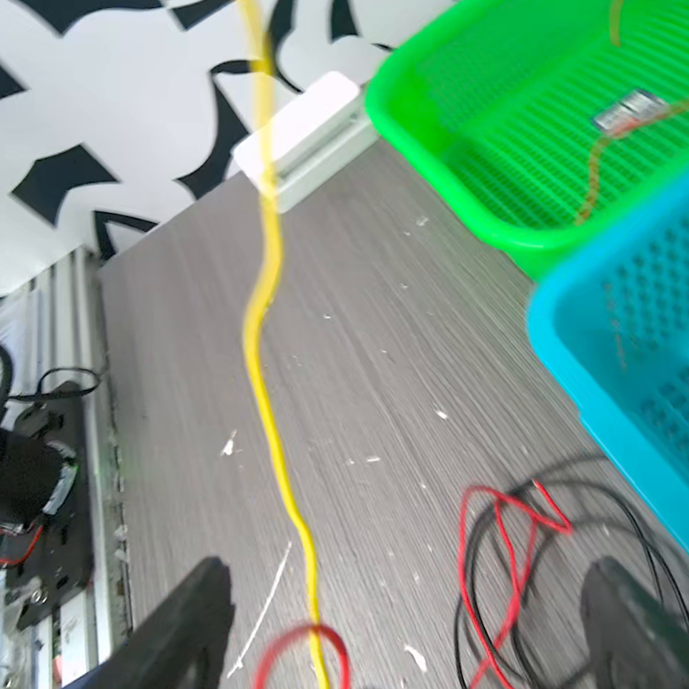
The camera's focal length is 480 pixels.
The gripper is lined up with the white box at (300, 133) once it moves 11.8 centimeters to the left and 1.7 centimeters up.
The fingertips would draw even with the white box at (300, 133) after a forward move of 43.3 centimeters.
